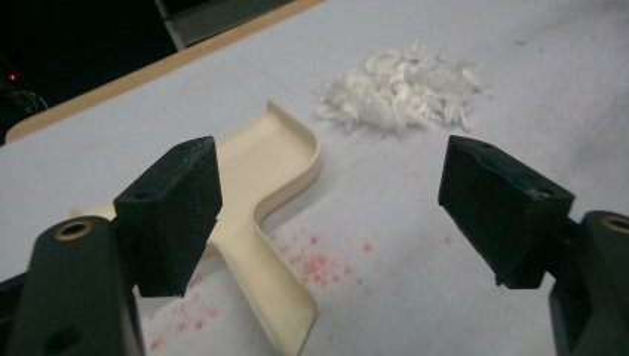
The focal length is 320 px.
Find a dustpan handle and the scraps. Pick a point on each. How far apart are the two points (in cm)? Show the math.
Dustpan handle: pixel (264, 279), depth: about 18.0 cm
Scraps: pixel (401, 91), depth: about 28.2 cm
Offset in the image plane: about 16.9 cm
Depth offset = 28.2 - 18.0 = 10.2 cm
Straight-line distance = sqrt(offset in the image plane^2 + depth offset^2) = sqrt(16.9^2 + 10.2^2) = 19.7 cm
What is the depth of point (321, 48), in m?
0.364
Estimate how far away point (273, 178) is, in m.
0.233
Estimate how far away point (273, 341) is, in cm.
15.7
